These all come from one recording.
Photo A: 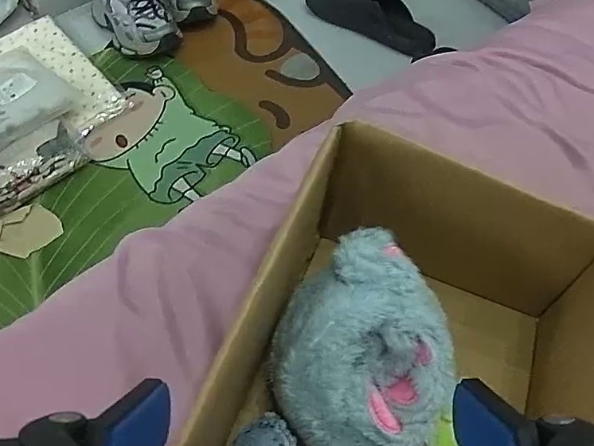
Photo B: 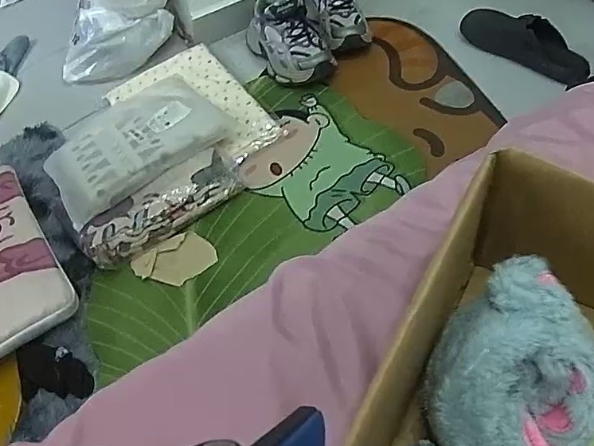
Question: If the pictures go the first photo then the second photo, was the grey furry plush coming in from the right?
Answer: No.

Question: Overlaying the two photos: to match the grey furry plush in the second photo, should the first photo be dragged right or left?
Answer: Right.

